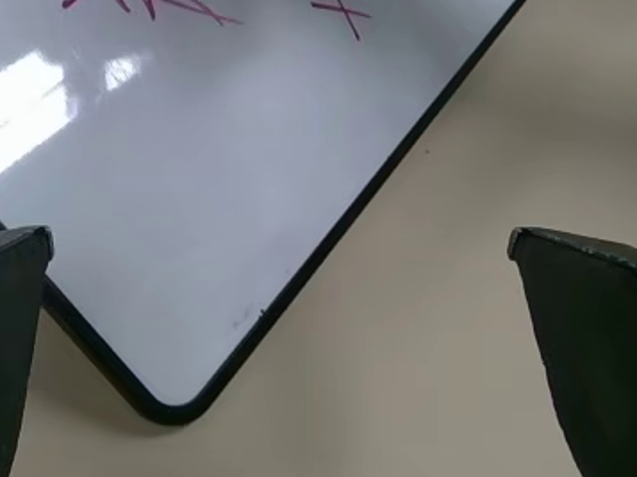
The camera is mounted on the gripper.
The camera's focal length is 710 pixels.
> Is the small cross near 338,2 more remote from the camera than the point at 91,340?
Yes
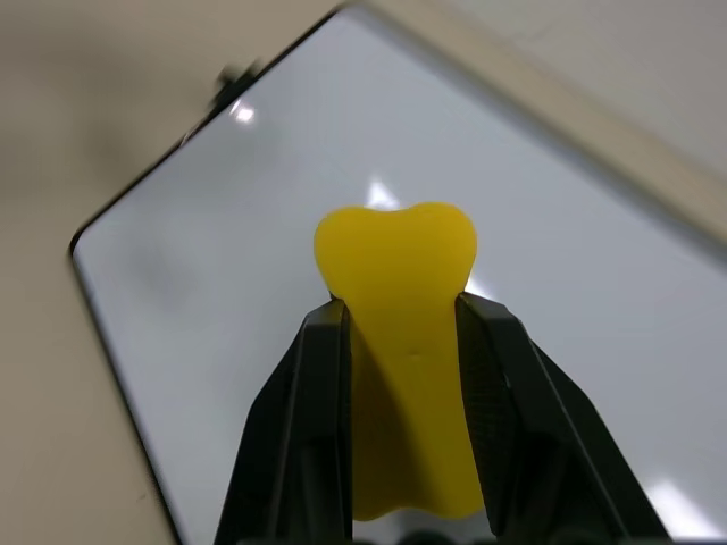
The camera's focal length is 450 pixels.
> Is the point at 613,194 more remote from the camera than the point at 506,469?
Yes
